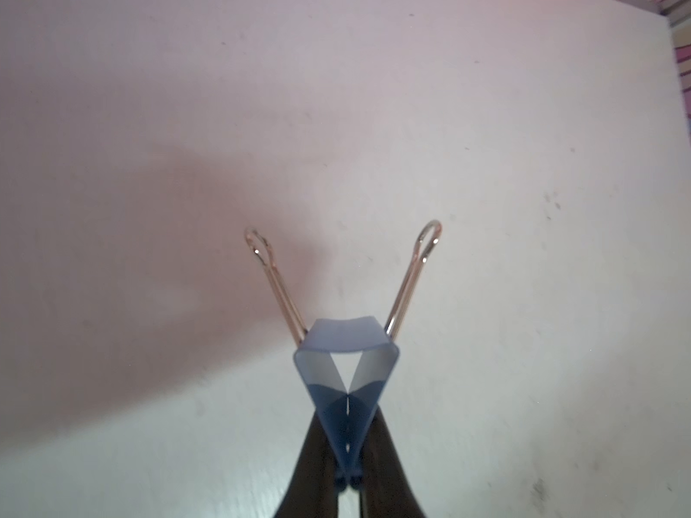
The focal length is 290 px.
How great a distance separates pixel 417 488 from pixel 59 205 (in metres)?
0.21

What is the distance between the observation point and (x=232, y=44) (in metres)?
0.13

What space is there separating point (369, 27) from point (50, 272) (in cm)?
19.0

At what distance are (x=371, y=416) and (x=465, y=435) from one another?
142 mm

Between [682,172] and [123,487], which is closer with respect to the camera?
[123,487]

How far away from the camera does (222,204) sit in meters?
0.13

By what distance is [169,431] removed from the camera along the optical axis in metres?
0.12

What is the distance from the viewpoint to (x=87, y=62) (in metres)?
0.11

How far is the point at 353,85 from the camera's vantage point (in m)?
0.16

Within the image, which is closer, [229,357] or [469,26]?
[229,357]

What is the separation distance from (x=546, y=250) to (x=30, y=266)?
29.1 cm

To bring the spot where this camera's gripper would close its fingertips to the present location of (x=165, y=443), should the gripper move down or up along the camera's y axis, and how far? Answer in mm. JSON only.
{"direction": "down", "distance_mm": 19}

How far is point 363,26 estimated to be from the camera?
167 mm

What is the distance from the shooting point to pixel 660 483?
0.884 ft

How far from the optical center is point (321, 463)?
0.224ft

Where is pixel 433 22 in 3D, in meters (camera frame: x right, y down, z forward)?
(0.058, -0.147, 0.190)

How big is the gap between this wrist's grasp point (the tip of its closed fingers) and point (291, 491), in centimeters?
3.6

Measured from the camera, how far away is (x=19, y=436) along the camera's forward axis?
0.10 m

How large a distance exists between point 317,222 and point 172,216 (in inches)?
2.49

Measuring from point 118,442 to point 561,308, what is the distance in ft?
0.92

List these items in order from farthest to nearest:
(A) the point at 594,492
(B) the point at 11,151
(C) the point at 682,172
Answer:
(C) the point at 682,172, (A) the point at 594,492, (B) the point at 11,151

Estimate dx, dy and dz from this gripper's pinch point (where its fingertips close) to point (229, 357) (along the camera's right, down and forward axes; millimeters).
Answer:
(-51, -9, 30)

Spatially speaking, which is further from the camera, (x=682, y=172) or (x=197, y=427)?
(x=682, y=172)

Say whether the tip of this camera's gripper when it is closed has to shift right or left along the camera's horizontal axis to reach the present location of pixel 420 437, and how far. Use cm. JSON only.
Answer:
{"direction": "right", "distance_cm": 4.1}

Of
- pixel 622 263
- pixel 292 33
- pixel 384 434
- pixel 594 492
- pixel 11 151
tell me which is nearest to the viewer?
pixel 384 434

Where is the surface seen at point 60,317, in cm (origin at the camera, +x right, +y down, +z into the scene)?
(-10.2, 2.0, 10.5)

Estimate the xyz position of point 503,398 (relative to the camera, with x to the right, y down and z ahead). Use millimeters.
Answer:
(105, 86, 193)
